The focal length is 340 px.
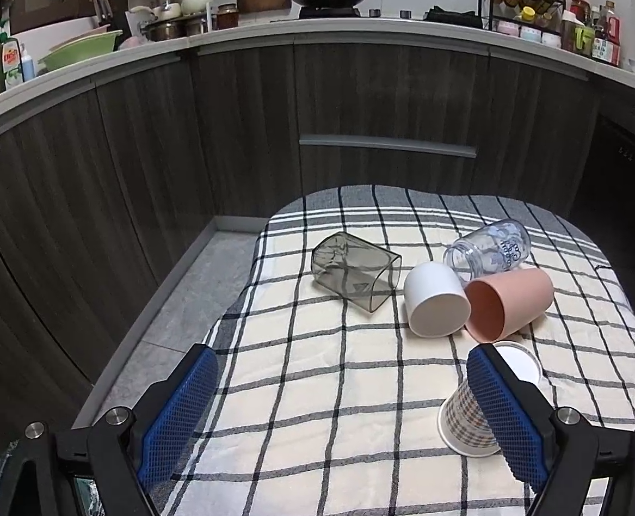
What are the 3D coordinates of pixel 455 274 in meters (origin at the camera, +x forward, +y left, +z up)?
(0.353, -0.154, -0.019)

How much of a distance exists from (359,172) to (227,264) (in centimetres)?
59.8

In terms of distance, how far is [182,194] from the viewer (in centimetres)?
109.8

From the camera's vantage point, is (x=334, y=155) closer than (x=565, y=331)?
No

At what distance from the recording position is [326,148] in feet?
3.553

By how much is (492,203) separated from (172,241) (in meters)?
0.980

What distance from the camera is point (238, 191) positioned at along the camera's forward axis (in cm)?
126.8

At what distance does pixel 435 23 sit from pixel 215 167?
36.32 inches

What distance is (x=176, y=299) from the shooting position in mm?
1114

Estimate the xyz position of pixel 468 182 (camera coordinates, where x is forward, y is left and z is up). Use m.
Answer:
(1.036, -0.510, 0.259)

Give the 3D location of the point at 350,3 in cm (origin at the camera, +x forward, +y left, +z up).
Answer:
(97.9, -10.2, 94.5)

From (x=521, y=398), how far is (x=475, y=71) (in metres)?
1.032

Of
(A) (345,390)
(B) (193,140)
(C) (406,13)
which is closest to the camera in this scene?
(A) (345,390)

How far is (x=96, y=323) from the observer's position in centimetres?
73.9

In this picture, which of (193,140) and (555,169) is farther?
(193,140)

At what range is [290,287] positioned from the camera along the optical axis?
0.427m

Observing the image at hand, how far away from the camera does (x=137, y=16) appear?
110.0 centimetres

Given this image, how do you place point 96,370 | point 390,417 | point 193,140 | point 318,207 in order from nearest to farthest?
point 390,417 → point 318,207 → point 96,370 → point 193,140

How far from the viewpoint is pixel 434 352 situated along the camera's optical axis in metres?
0.335

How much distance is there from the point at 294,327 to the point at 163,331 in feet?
2.625

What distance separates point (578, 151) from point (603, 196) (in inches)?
8.09

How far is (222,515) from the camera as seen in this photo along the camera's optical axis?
0.678ft
